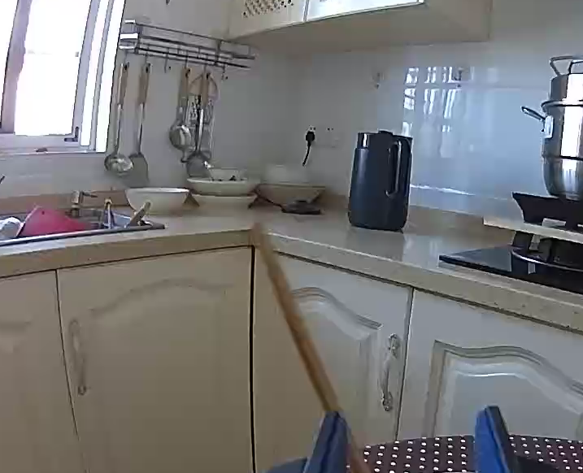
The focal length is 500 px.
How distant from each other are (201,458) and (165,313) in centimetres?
34.9

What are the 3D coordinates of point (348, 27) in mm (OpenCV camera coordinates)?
(133, -585, 1307)

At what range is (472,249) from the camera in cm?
91.6

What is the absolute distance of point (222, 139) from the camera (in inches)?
63.77

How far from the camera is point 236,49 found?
1.59m

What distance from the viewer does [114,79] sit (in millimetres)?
1344

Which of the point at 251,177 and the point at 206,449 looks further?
the point at 251,177

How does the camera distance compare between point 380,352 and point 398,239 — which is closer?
point 380,352

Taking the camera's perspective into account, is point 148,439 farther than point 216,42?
No

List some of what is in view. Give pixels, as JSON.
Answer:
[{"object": "wooden chopstick", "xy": [315, 358]}]

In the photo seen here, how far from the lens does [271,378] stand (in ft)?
3.48

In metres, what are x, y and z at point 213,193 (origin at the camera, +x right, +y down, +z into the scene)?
(-0.230, -0.128, 1.449)

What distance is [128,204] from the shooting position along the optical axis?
4.254 feet

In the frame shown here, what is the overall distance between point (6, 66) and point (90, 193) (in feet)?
1.53

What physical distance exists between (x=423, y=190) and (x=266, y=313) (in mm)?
655

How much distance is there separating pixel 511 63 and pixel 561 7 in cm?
21.1

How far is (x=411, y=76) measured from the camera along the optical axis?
142.9cm

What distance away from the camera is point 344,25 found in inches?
51.11
